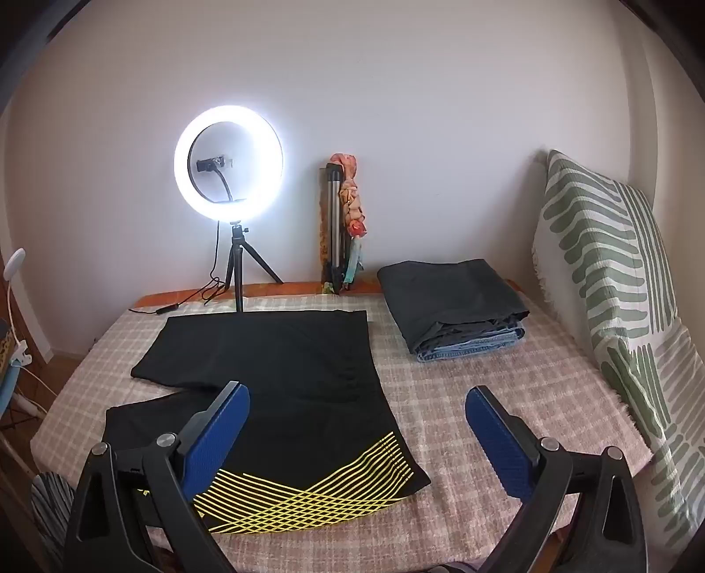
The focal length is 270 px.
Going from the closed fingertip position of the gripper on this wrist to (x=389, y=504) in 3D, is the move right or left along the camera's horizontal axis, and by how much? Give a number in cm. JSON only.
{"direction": "right", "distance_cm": 3.5}

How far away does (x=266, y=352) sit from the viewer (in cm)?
44.2

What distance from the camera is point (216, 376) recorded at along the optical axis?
379mm

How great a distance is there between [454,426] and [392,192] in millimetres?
499

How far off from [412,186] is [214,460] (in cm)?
63.0

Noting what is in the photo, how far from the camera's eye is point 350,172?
0.52m

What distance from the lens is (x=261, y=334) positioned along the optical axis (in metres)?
0.48

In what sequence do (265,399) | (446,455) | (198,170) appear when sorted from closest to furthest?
1. (446,455)
2. (265,399)
3. (198,170)

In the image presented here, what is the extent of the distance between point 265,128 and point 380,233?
0.36m

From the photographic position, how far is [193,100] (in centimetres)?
41.8

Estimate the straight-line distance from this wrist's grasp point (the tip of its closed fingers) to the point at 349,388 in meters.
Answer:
0.26

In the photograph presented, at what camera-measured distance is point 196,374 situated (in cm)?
38.4

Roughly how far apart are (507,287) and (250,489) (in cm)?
53.1

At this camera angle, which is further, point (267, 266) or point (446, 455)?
point (267, 266)

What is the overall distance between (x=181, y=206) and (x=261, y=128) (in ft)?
1.08

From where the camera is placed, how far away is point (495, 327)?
16.89 inches

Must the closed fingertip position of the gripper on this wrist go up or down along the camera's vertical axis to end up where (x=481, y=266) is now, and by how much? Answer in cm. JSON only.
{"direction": "up", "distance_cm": 11.6}

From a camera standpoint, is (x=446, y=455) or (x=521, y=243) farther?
(x=521, y=243)

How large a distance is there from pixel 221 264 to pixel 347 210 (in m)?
0.37

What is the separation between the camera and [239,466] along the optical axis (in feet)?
0.86

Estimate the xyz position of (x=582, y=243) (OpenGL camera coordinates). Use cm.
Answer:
(52.5, 13.8, -44.8)

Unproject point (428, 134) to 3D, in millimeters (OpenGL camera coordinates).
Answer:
(166, 384, -512)

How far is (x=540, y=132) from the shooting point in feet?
1.59

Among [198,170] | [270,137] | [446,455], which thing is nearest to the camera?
[446,455]

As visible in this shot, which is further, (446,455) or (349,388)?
(349,388)

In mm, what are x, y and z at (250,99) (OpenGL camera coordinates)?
(-232, 453, -443)

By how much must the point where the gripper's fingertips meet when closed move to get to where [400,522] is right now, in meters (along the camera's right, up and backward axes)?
(0.047, -0.195, -0.085)
